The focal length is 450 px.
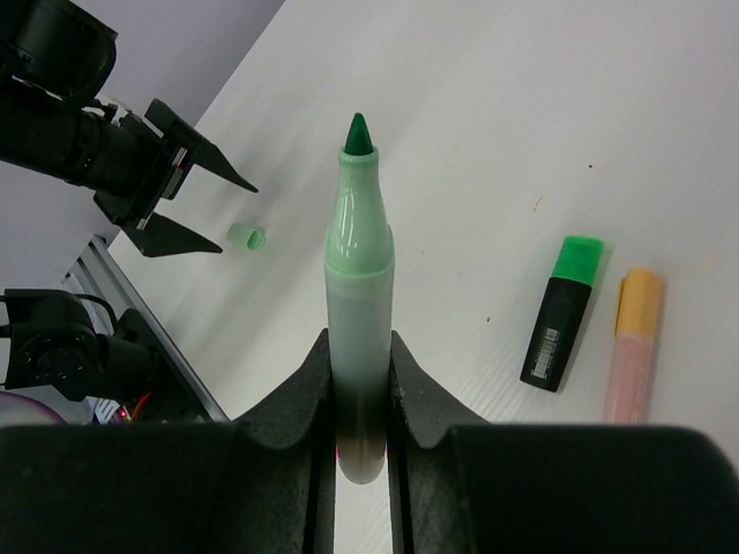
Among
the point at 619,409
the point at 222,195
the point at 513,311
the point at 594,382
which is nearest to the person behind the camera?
the point at 619,409

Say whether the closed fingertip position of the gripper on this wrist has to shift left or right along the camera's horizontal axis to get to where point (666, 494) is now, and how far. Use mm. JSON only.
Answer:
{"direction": "right", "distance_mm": 23}

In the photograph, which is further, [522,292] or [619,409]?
[522,292]

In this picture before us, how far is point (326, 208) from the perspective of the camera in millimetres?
456

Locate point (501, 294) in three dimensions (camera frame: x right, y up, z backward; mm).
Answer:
(98, -12, -329)

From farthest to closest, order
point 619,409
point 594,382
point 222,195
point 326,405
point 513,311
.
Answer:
1. point 222,195
2. point 513,311
3. point 594,382
4. point 619,409
5. point 326,405

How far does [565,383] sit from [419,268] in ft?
0.47

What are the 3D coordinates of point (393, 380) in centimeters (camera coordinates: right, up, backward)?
(0.6, -2.3, -10.2)

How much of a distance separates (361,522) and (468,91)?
37.4 cm

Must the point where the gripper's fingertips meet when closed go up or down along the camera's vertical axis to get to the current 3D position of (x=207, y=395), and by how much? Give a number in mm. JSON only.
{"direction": "down", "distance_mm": 94}

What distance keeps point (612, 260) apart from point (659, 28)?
19.6 cm

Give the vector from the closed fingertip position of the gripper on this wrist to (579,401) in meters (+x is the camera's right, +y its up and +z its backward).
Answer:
(0.133, -0.055, -0.129)

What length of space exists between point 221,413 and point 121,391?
0.371 ft

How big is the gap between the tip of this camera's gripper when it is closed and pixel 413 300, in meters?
0.22

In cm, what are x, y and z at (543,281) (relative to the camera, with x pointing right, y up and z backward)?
(12.4, -0.2, -31.8)

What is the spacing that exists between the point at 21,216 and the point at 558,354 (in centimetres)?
70.3

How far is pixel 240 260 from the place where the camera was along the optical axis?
493 millimetres

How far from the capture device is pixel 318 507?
0.07m

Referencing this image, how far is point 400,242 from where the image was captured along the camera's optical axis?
0.39m

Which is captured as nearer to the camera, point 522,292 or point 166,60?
point 522,292

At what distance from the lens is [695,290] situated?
10.58 inches

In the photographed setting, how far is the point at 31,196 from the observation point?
61.9 centimetres

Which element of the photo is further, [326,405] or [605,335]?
[605,335]

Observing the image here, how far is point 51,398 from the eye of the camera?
568 mm

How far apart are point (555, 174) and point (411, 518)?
1.086 ft

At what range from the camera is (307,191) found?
0.48 m

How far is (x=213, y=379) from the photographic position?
17.61 inches
